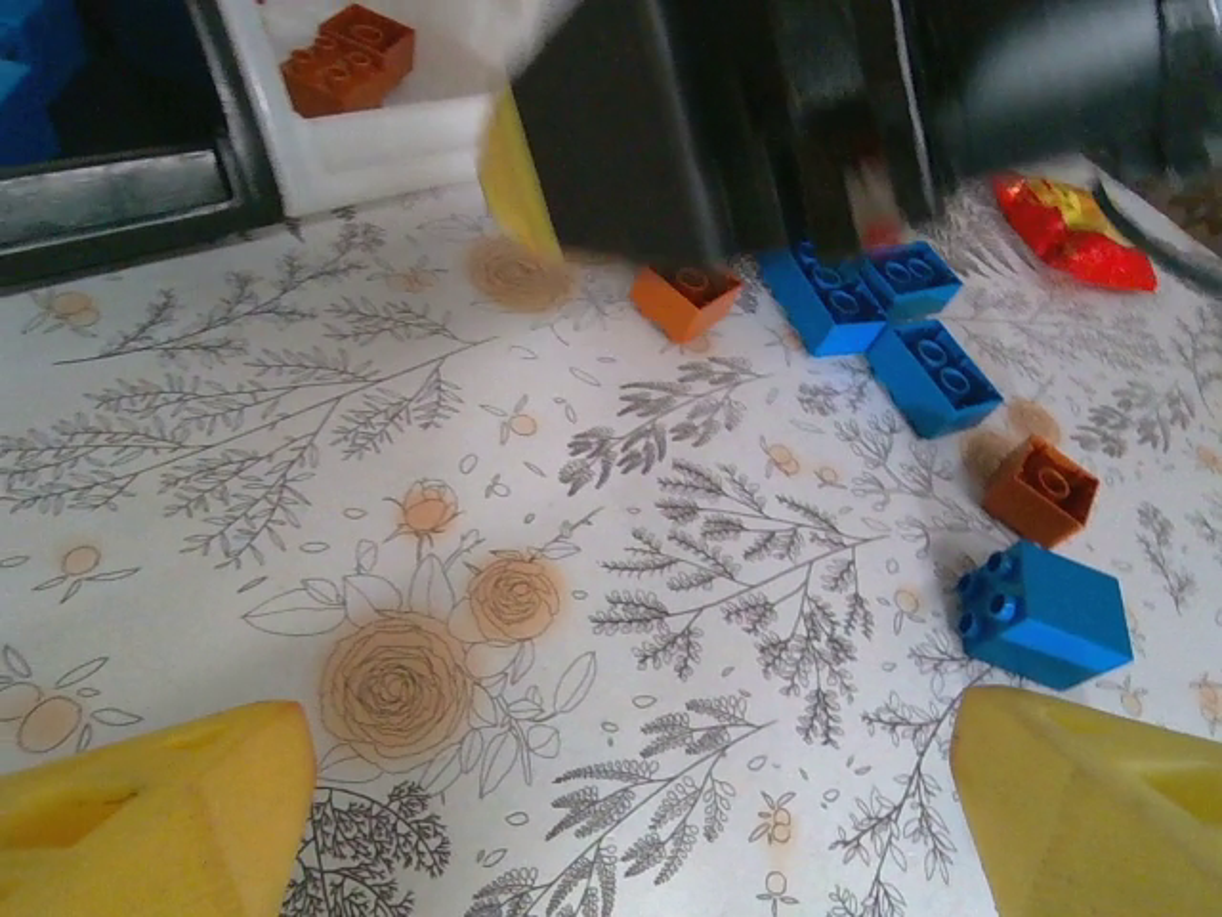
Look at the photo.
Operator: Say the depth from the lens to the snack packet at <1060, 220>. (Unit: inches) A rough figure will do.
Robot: 17 inches
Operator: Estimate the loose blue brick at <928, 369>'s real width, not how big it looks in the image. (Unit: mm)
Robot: 53 millimeters
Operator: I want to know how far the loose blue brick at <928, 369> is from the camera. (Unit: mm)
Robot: 310 millimeters
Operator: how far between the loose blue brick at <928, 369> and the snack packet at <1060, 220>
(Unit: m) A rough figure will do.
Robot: 0.19 meters
